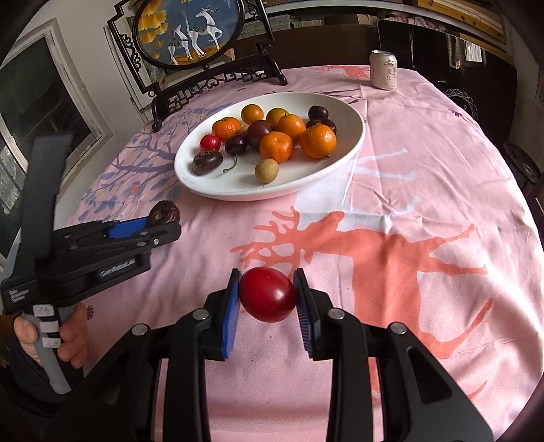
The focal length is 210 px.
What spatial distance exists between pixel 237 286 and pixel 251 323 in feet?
0.188

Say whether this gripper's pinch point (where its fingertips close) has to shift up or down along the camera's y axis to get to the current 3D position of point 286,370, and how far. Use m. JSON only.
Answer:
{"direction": "down", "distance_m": 0.067}

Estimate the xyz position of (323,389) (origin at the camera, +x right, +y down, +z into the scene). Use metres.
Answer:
(0.037, 0.113, 0.103)

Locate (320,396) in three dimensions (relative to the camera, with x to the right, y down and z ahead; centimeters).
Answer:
(3.4, 11.7, 10.0)

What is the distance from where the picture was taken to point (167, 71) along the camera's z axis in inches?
47.29

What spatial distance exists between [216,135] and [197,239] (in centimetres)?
16.0

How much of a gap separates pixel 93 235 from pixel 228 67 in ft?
1.756

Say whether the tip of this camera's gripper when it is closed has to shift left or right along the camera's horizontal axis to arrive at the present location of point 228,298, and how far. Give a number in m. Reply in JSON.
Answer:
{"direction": "left", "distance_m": 0.020}

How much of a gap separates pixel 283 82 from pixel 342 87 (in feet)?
0.527

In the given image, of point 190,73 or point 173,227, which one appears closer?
point 173,227

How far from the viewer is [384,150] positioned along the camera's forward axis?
22.1cm

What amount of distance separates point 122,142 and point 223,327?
1.530 m

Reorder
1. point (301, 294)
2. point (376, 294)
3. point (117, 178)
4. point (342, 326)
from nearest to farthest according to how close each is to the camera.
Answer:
point (342, 326)
point (301, 294)
point (376, 294)
point (117, 178)

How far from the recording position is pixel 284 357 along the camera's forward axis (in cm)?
12.5

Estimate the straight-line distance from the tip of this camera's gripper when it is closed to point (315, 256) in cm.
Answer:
5.3

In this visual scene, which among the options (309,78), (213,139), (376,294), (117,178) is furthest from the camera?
(309,78)

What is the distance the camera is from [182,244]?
21.0cm

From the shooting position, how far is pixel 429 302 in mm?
114

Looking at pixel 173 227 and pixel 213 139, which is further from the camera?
pixel 213 139

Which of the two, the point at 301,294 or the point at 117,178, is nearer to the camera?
the point at 301,294

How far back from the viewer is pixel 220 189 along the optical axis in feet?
0.761

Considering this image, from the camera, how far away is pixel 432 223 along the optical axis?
0.494 ft

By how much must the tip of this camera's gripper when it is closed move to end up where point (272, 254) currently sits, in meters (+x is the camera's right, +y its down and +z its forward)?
(0.002, -0.009, 0.050)

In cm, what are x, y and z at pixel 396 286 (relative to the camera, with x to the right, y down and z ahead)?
(9.6, 4.9, 13.2)

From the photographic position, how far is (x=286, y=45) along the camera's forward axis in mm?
848

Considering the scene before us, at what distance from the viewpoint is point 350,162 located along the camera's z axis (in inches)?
8.71

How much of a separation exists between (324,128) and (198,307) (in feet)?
0.708
